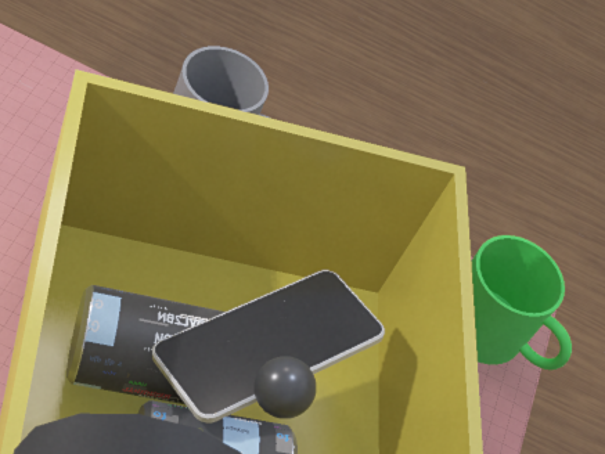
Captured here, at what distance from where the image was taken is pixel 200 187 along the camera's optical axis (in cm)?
97.2

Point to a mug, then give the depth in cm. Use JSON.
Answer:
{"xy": [521, 289], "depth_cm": 109.4}

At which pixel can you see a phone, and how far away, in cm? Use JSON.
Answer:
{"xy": [260, 335], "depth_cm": 89.7}

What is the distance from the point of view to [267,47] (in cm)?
233.2

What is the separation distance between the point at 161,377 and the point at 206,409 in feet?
0.207

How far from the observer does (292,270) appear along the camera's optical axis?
1.052 metres

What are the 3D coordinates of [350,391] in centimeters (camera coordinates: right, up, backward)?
(3.9, -13.3, -100.3)

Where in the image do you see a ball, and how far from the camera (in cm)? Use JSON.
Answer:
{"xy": [285, 388], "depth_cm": 82.4}

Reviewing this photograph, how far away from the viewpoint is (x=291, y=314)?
0.914 meters

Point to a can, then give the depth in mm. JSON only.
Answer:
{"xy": [126, 341], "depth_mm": 885}

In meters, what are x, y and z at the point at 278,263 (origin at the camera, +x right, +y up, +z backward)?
(-0.020, -0.031, -1.045)

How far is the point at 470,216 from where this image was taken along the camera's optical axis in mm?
2235

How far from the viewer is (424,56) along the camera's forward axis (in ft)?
8.073

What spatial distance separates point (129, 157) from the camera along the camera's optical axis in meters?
0.947

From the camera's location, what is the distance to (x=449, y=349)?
87.6 centimetres
